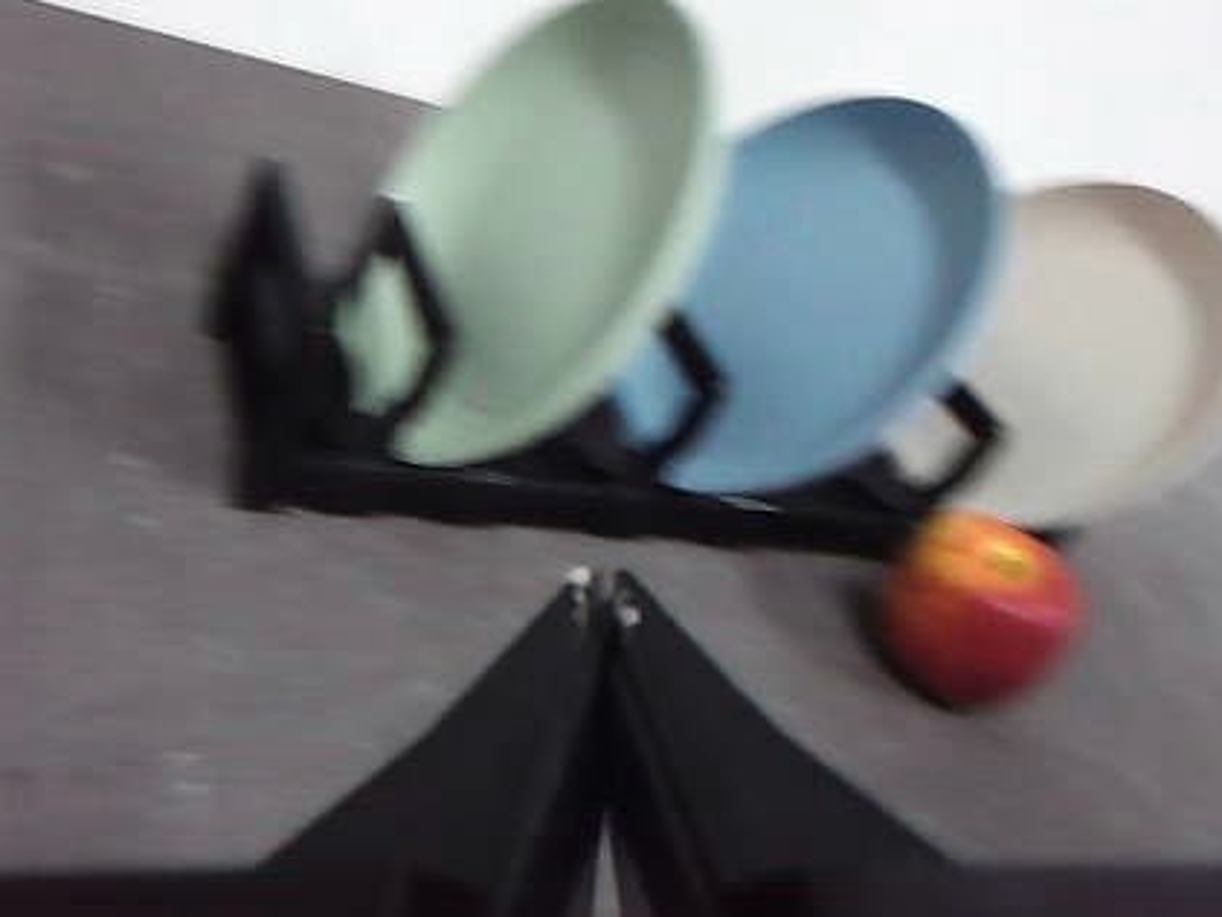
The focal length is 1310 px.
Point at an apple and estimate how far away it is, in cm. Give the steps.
Location: (976, 607)
Endpoints: (918, 683), (1034, 538)
Size in the image = √((1034 − 918)² + (683 − 538)²) = 186 px
True size ≈ 7.3 cm
Depth = focal length × true size ÷ size in the image = 1310 × 7.3 ÷ 186 = 51.4 cm
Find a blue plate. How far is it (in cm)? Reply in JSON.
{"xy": [843, 282], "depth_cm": 56.5}
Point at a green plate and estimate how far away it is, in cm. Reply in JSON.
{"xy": [558, 195], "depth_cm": 52.1}
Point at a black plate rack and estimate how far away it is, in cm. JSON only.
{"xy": [312, 451], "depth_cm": 47.1}
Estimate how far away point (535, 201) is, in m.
0.530
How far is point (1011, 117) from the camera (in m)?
1.064
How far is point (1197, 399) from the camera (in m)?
0.593
